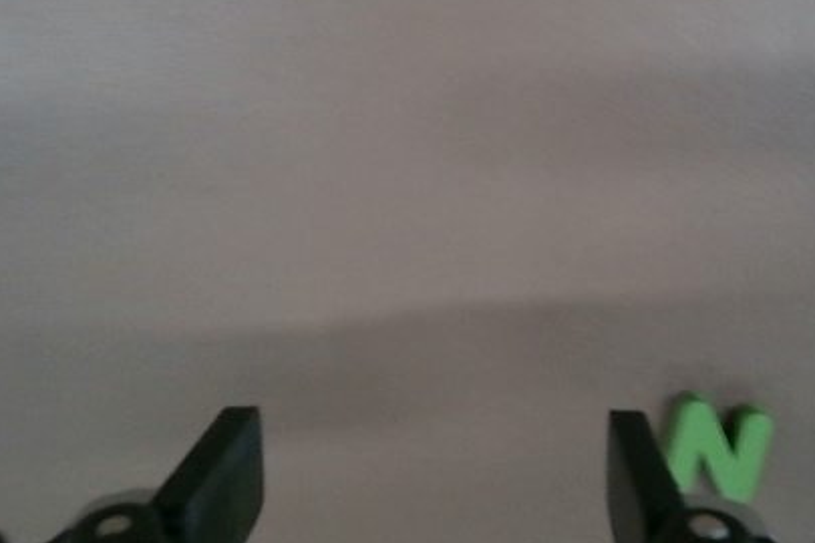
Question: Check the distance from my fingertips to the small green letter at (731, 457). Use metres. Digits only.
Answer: 0.128

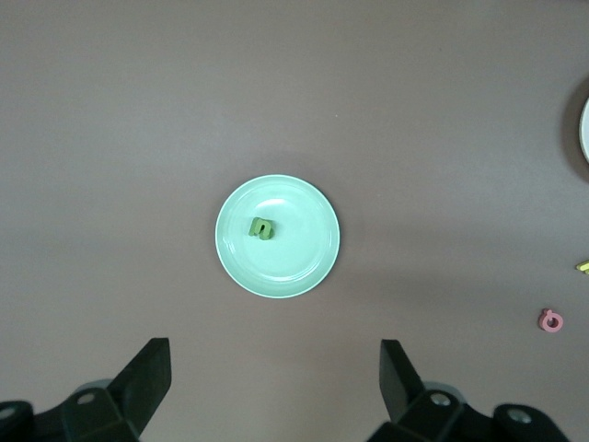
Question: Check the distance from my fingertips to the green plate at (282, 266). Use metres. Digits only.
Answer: 0.433

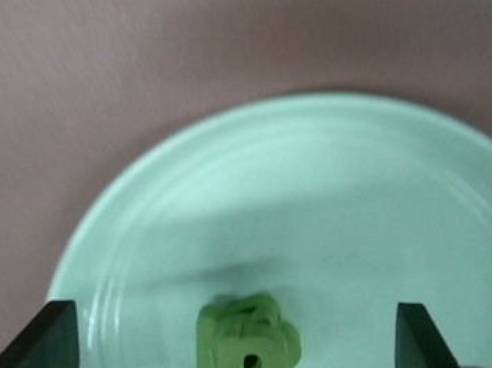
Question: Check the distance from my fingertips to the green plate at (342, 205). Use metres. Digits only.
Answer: 0.064

